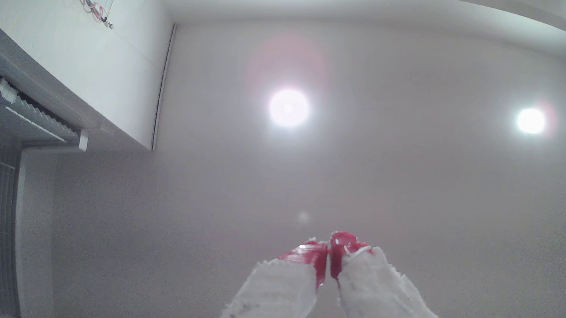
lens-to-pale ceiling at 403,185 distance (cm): 85
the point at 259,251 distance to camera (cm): 83
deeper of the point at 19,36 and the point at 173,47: point at 173,47
